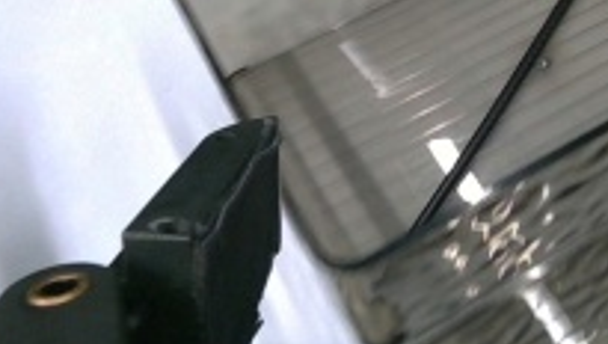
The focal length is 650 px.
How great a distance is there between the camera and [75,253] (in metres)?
0.273

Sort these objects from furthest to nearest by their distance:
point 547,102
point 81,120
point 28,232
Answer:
point 81,120
point 28,232
point 547,102

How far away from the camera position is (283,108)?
29.2 cm

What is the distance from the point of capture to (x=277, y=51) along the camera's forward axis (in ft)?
1.008

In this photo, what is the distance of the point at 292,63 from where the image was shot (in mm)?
304

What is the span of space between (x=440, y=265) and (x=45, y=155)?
7.93 inches

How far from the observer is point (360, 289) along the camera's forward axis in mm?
167

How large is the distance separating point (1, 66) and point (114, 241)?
13.0 cm

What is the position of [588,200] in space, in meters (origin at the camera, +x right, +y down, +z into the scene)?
(0.088, 0.009, 0.189)

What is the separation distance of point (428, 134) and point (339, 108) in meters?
0.043

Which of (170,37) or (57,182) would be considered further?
(170,37)

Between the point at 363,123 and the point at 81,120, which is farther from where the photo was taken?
the point at 81,120

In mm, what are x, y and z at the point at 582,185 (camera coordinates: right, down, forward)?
(81, 4, 179)

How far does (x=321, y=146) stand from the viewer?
0.276 meters

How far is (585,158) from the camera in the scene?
6.70 inches

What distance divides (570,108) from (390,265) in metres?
0.142

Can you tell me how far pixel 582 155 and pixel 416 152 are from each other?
10.1 centimetres

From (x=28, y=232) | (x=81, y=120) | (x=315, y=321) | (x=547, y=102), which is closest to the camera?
(x=315, y=321)

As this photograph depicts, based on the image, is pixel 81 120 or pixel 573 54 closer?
pixel 573 54

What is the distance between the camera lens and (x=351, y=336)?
229 millimetres

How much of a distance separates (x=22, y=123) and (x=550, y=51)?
0.807 feet

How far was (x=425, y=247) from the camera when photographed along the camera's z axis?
6.47 inches

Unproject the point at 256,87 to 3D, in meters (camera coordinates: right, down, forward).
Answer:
(-0.021, -0.039, 0.301)
